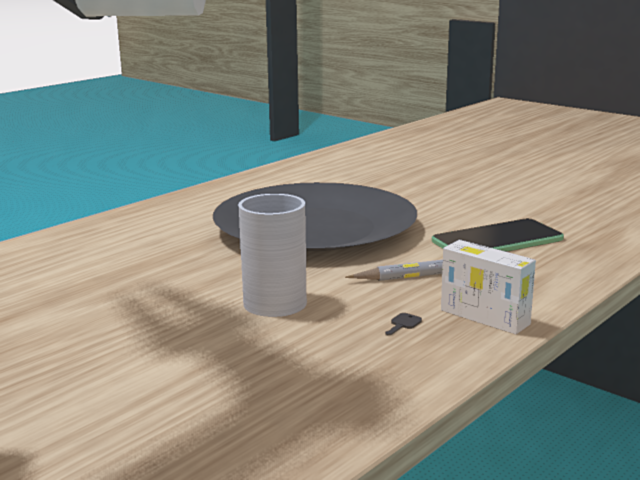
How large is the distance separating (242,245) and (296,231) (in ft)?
0.188

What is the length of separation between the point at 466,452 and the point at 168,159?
2.456 meters

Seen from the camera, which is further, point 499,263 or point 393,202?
point 393,202

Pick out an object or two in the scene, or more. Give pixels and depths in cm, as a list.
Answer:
- plate (333, 213): 114.3 cm
- phone (503, 235): 104.4 cm

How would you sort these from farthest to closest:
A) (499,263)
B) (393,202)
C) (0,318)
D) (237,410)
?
(393,202), (0,318), (499,263), (237,410)

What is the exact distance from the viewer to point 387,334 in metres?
0.812

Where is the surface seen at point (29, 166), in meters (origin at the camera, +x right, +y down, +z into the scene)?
(-1.267, -0.321, 3.731)

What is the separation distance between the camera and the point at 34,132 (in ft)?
14.233

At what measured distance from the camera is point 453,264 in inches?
32.99

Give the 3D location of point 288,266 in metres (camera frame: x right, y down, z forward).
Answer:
(-0.031, 0.026, 0.841)

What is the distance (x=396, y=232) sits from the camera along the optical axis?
1015mm

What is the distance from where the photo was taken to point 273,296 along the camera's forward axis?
0.848 metres

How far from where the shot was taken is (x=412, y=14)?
409.0cm

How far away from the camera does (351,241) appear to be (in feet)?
3.420

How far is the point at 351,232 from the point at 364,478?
0.492 metres

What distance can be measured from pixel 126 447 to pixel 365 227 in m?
0.518

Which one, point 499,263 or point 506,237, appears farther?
point 506,237

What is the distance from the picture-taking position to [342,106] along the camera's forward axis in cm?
455.9
